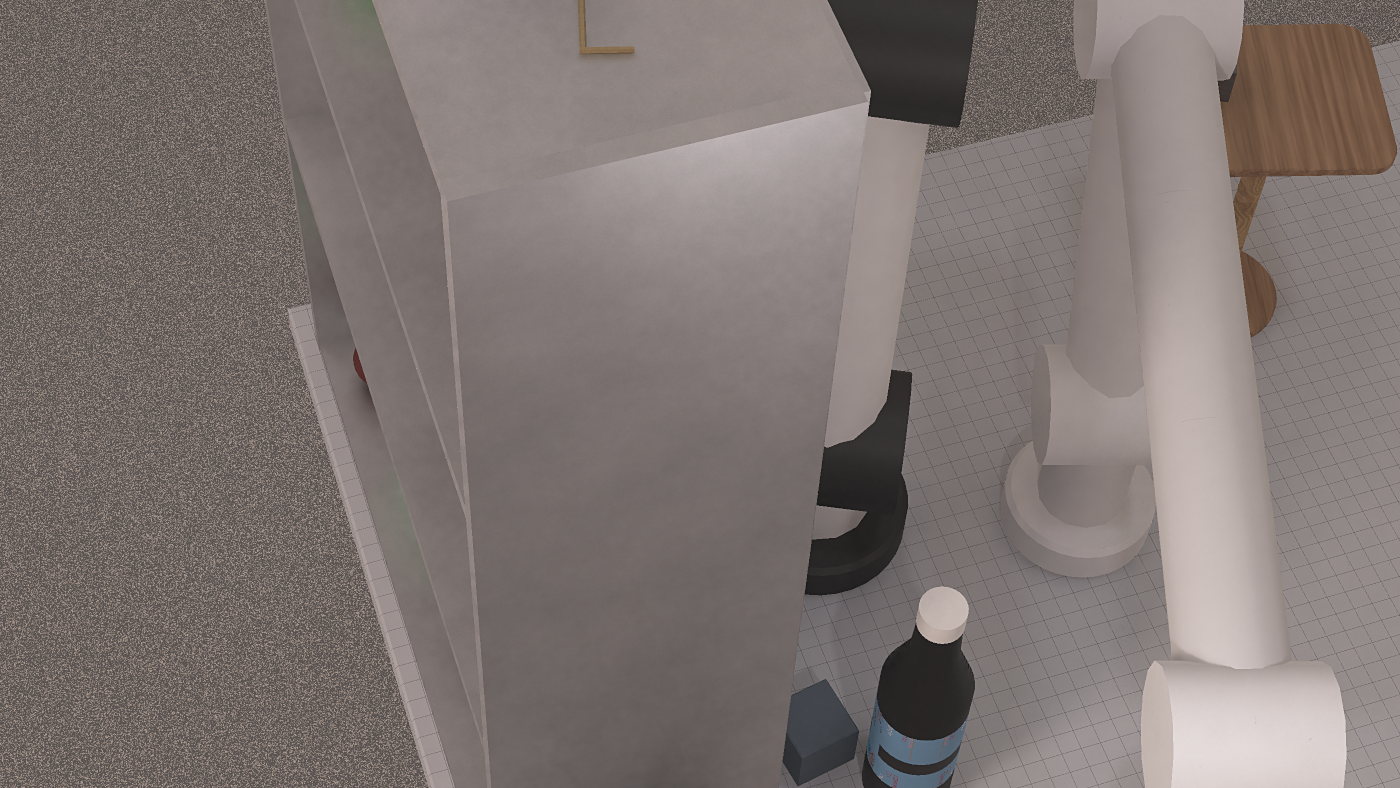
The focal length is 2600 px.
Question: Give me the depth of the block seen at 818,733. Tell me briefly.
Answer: Roughly 1.72 m.

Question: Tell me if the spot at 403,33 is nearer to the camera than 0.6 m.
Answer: No

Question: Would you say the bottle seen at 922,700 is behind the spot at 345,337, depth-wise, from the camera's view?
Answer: No

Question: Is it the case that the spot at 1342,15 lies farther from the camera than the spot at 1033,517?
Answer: Yes

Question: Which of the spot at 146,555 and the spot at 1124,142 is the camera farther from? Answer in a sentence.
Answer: The spot at 146,555 sits farther back.

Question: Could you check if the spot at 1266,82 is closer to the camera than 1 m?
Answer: No

